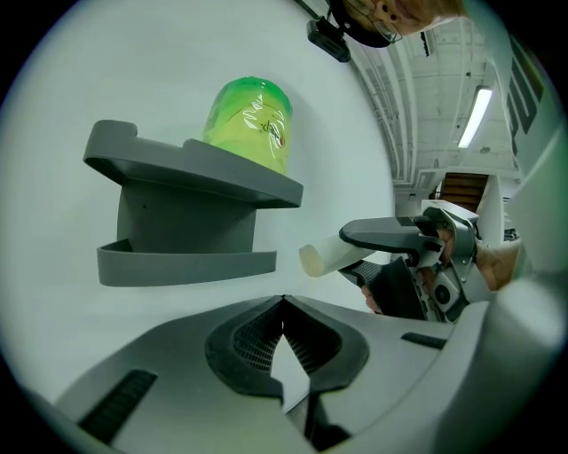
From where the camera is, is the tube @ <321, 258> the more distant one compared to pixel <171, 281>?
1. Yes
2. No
1.
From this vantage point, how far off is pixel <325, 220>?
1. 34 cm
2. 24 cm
1.
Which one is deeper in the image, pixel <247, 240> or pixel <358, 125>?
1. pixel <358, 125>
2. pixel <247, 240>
1.
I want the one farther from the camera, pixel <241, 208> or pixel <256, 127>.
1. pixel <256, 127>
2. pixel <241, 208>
2.
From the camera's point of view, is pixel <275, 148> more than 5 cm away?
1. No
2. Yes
2.
